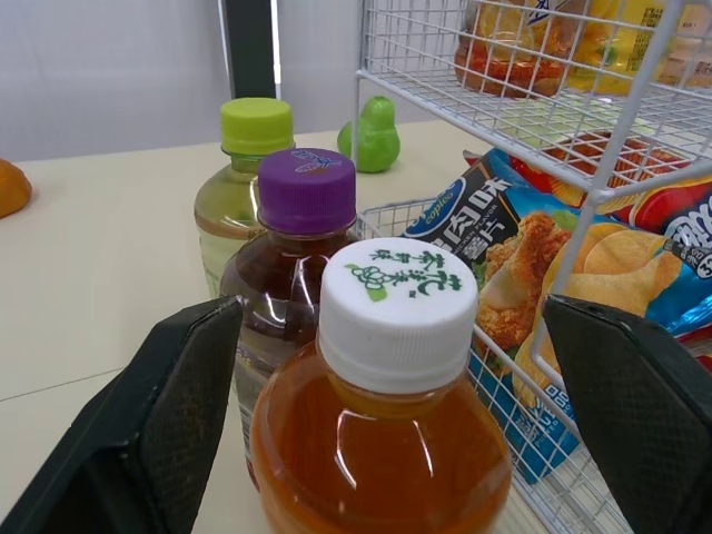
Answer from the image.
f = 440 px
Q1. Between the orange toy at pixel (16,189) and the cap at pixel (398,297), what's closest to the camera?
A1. cap

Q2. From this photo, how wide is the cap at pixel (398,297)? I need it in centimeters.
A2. 2.9

